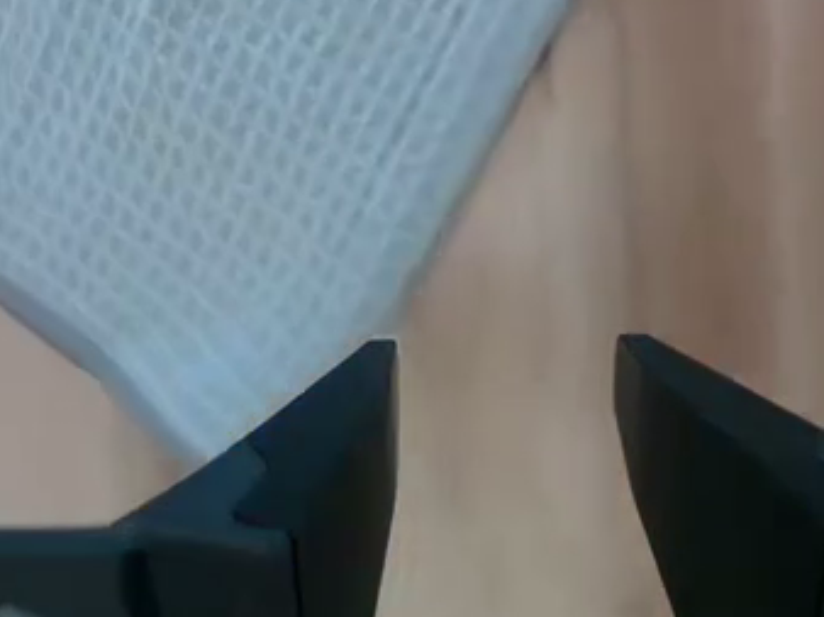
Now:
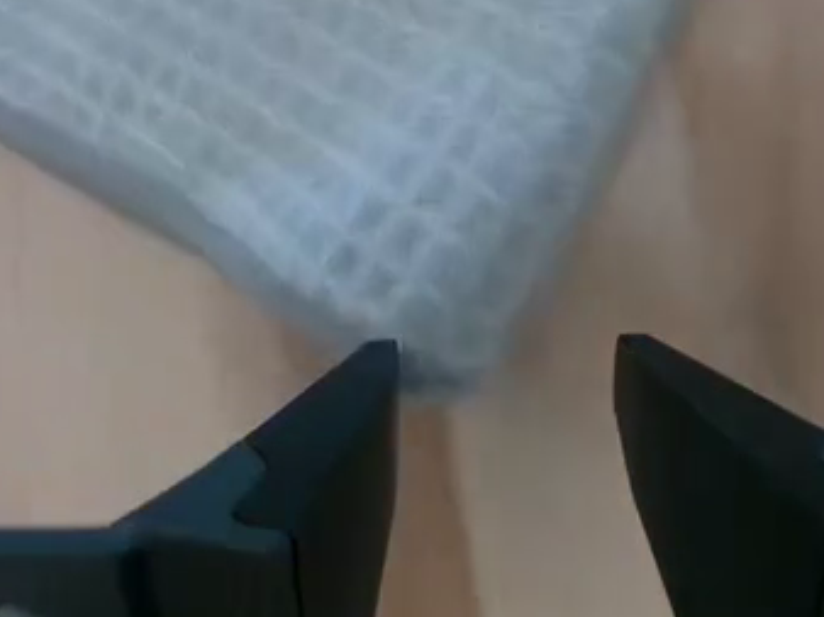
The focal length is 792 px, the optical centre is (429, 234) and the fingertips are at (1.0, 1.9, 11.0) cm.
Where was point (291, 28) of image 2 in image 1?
[188, 254]
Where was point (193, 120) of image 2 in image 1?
[117, 301]
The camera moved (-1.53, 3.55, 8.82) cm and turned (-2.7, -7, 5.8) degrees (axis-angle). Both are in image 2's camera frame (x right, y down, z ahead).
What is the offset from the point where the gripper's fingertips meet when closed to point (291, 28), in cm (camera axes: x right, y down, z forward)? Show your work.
Same point in image 1: (188, 254)
Lens distortion: small
Corrected for the turn = (188, 254) rotated by (2.7, 7, -5.8) degrees = (292, 235)
Disparity in y = 235 - 28 = 207 px
Pixels from centre = 235 - 234 = 1 px
Depth = (focal length · move down - pixels from centre · move ahead) / disparity = (792 · 3.55 - 1 · 8.82) / 207 = (2811.6 - 8.82) / 207 = 2802.78 / 207 = 13.5 cm
Right of the camera = (x - centre x) · depth / focal length = (291 - 429) · 13.5 / 792 = -2.4 cm
Down from the camera = (y - centre y) · depth / focal length = (28 - 234) · 13.5 / 792 = -3.5 cm
From the fingertips = (right, down, depth) - fingertips = (-2.4, -3.5, 13.5) - (1.0, 1.9, 11.0) = (-3.4, -5.4, 2.5) cm
If I closed now, would that point be between the fingertips? no
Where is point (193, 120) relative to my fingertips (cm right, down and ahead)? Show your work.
Same point in image 1: (117, 301)
Lens distortion: small
Corrected for the turn = (117, 301) rotated by (2.7, 7, -5.8) degrees = (231, 287)
Disparity in y = 287 - 120 = 167 px
Pixels from centre = 287 - 234 = 53 px
Depth = (focal length · move down - pixels from centre · move ahead) / disparity = (792 · 3.55 - 53 · 8.82) / 167 = (2811.6 - 467.46) / 167 = 2344.14 / 167 = 14.0 cm
Right of the camera = (x - centre x) · depth / focal length = (193 - 429) · 14.0 / 792 = -4.2 cm
Down from the camera = (y - centre y) · depth / focal length = (120 - 234) · 14.0 / 792 = -2.0 cm
From the fingertips = (right, down, depth) - fingertips = (-4.2, -2.0, 14.0) - (1.0, 1.9, 11.0) = (-5.2, -3.9, 3.0) cm
If I closed now, would that point be between the fingertips? no
